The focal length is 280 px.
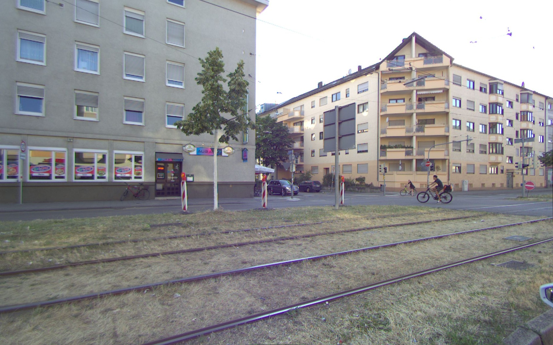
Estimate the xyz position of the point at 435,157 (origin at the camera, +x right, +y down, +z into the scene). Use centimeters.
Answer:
(2013, -206, 3647)

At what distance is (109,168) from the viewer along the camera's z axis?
1729cm

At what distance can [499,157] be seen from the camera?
43023 mm

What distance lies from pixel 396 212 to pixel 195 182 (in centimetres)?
1395

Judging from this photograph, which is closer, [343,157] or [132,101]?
[132,101]

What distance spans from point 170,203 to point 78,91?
8.48 metres

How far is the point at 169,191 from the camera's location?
63.8ft

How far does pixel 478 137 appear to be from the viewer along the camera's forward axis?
40082mm

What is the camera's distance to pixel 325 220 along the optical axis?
8911mm

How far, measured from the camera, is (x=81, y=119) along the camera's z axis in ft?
54.2

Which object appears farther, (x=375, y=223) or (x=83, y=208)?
(x=83, y=208)

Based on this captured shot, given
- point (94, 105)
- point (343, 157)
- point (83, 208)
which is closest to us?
point (83, 208)

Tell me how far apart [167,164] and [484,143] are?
42.7m

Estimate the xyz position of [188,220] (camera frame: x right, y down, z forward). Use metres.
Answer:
(-2.61, 1.29, 8.22)

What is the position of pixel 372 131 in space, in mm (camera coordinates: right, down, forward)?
(12746, -5609, 38650)

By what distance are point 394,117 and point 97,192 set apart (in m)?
34.5

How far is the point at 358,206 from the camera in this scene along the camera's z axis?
1231 cm

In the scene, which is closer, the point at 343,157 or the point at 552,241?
the point at 552,241

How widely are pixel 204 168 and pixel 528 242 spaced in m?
17.9

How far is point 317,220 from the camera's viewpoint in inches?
342

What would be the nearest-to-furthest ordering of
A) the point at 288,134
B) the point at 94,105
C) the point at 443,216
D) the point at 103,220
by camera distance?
the point at 103,220 → the point at 443,216 → the point at 94,105 → the point at 288,134

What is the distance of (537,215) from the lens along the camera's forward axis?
10278mm

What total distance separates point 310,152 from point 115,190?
1439 inches
